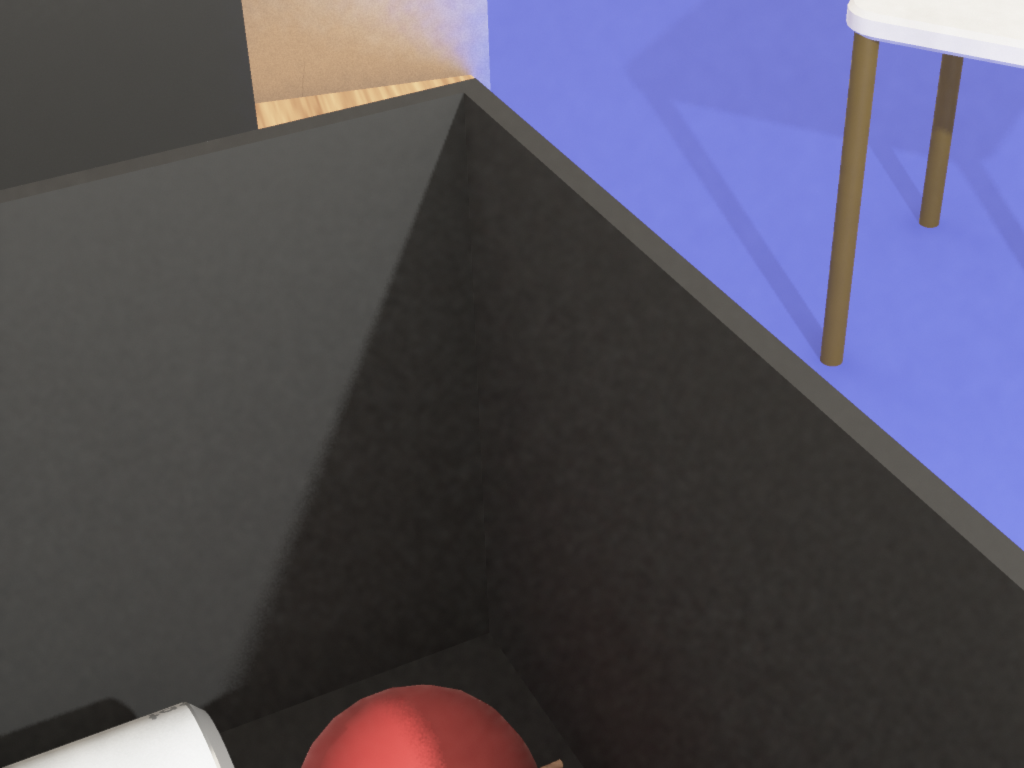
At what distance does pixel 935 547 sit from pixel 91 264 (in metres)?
0.243

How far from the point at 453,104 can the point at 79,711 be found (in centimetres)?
23.1

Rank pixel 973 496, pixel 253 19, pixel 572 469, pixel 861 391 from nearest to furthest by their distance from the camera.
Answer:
pixel 572 469, pixel 253 19, pixel 973 496, pixel 861 391

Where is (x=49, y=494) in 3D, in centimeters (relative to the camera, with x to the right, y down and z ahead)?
(-13.6, 3.2, 47.1)

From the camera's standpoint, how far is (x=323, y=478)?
0.516 m

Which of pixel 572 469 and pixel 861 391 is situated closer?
pixel 572 469

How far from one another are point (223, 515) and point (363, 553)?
0.186ft

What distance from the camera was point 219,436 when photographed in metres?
0.488

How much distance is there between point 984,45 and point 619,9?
1315 mm

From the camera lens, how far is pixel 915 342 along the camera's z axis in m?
2.007

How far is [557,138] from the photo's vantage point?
248.4 cm

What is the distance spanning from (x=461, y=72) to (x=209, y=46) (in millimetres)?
467

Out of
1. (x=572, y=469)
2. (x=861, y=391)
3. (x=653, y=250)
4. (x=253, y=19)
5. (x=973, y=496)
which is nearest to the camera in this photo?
(x=653, y=250)

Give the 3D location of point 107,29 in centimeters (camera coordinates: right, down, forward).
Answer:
(-13.1, -11.5, 51.8)

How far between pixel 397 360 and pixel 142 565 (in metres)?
0.102

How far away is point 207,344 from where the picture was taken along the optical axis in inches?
18.46

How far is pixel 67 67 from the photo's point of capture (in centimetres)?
52.0

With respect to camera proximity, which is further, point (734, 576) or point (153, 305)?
point (153, 305)

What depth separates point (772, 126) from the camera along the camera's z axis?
8.195 ft

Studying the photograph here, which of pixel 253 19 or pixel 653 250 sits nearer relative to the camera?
pixel 653 250

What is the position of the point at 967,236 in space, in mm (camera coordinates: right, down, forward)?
(629, -204, 2212)

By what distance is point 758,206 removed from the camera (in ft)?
7.530

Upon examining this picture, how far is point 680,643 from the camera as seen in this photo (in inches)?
17.14
